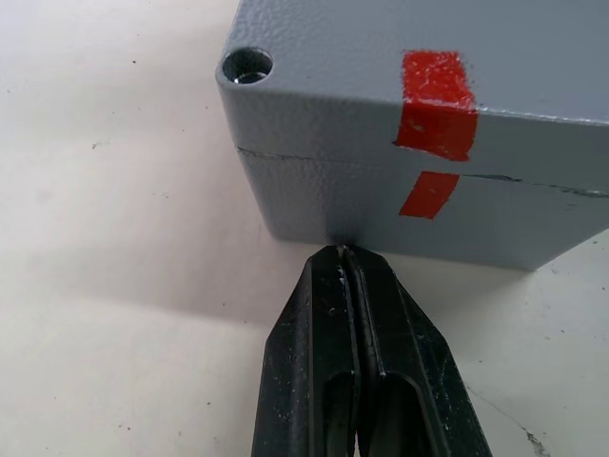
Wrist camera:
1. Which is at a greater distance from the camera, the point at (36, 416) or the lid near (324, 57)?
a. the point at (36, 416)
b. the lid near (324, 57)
a. the point at (36, 416)
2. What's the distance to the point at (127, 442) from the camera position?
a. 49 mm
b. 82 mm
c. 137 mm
b. 82 mm
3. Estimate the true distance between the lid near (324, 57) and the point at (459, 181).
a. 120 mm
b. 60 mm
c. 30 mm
c. 30 mm
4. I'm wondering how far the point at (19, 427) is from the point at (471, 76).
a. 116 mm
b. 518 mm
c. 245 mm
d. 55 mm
a. 116 mm
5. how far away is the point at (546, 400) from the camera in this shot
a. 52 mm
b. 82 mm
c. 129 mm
b. 82 mm
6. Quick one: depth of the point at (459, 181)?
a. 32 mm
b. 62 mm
b. 62 mm
